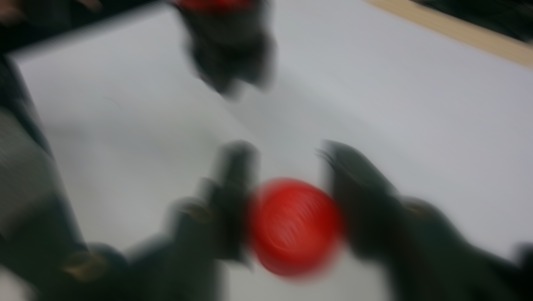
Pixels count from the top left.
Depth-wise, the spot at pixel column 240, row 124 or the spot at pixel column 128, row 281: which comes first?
the spot at pixel column 128, row 281

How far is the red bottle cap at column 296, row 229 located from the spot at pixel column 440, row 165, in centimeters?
23.3 cm

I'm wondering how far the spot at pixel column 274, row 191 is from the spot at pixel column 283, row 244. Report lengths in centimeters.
1.7 cm

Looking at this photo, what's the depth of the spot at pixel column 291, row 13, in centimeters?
44.5 cm

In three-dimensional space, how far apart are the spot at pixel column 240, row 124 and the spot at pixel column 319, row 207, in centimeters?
22.6 cm

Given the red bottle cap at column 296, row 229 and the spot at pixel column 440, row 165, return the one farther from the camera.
the spot at pixel column 440, row 165

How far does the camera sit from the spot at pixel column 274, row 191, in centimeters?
8.7 cm

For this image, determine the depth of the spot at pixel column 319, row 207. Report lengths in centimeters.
8.5 cm

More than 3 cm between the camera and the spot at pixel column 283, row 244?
yes

